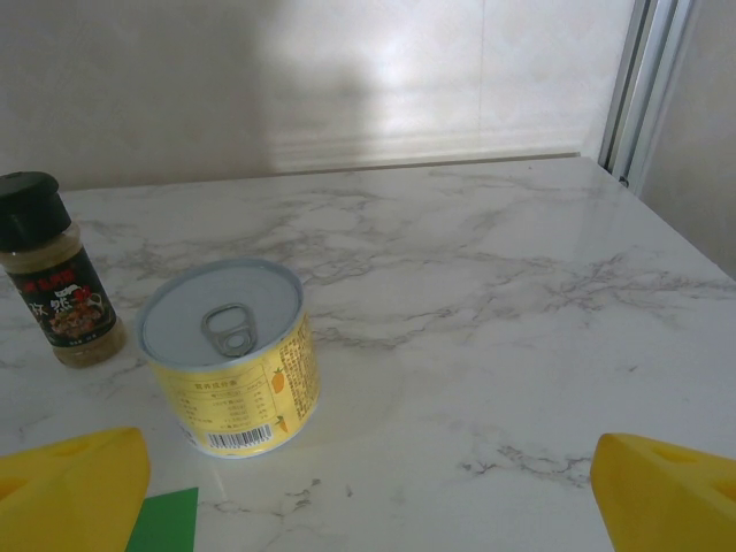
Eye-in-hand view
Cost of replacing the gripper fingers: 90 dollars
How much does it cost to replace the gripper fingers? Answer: Replacing the gripper fingers costs 90 dollars.
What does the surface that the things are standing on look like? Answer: It is a white surface with grey marble-like veins.
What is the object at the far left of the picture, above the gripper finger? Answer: It is a small seasoning bottle with a black cap and a dark label.
From the camera, how far is point (x=336, y=416)? I need it in metres. Roughly is fine. Format: JSON Answer: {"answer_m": 0.22}
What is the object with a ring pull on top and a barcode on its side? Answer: A yellow-labelled tin can
Say the depth of the black lid at (x=31, y=212). I need it in metres. Roughly is fine. Format: JSON Answer: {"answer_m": 0.21}
Compute the depth of point (x=186, y=533) in camera coordinates. I need it in metres. Roughly is fine. Format: JSON Answer: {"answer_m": 0.18}
